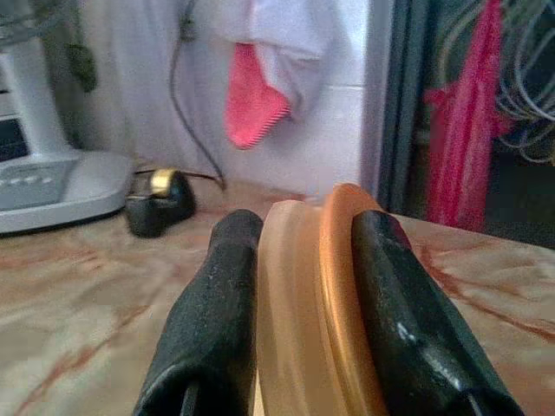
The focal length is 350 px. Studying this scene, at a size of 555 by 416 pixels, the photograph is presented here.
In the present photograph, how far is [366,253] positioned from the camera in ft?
0.253

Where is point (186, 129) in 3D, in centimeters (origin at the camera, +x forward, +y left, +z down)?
(58.9, 15.4, -13.3)

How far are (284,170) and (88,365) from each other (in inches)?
16.39

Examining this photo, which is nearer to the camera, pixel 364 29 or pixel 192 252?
pixel 192 252

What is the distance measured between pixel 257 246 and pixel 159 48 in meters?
0.568

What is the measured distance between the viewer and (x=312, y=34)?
447 millimetres

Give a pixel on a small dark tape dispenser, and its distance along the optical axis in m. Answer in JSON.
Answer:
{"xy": [160, 202], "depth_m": 0.390}

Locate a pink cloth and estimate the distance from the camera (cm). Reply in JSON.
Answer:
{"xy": [253, 97], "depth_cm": 50.2}

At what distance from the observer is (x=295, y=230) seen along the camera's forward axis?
93 millimetres

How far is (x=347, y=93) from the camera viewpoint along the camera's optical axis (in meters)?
0.497

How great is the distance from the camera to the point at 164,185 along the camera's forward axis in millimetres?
404

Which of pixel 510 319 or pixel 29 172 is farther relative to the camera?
pixel 29 172

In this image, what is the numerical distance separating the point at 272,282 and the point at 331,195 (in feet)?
0.110

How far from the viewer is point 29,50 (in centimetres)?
41.8

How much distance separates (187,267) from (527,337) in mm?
281

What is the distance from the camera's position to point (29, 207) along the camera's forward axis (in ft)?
1.291

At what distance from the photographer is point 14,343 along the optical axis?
0.250m

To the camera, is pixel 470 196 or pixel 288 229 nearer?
pixel 288 229

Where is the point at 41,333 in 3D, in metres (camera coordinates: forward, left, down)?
(0.258, 0.177, 0.094)
